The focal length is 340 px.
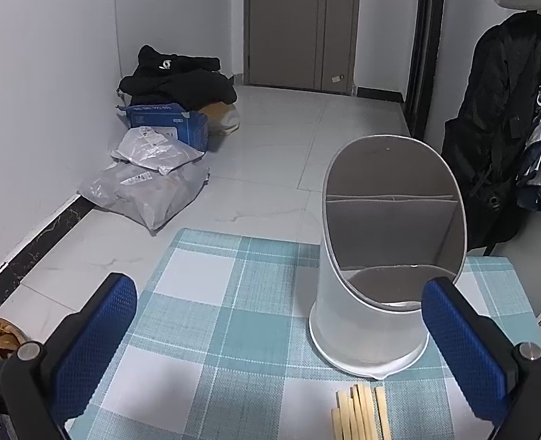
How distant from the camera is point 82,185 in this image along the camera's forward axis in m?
1.106

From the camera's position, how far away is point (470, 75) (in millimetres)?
573

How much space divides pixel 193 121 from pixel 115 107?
0.331m

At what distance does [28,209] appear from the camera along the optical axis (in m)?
0.879

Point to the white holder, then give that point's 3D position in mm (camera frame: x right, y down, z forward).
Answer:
(381, 249), at (88, 25, 261)

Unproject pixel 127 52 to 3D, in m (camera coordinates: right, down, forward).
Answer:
(-0.599, -0.681, 1.198)

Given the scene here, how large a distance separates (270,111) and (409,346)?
198.7 cm

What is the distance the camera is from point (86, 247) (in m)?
1.000

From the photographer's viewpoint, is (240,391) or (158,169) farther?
(158,169)

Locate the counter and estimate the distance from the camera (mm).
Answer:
(221, 305), 339 mm

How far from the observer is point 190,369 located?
0.276 m

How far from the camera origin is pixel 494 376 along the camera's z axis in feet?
0.196

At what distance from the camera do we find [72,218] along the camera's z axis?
106.7cm

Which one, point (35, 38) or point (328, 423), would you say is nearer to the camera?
point (328, 423)

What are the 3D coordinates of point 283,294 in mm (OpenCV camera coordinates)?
(13, 79, 355)

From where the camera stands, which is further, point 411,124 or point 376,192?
point 411,124

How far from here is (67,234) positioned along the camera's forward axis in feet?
3.433

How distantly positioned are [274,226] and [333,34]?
178.0 centimetres

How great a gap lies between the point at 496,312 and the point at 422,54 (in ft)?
6.729
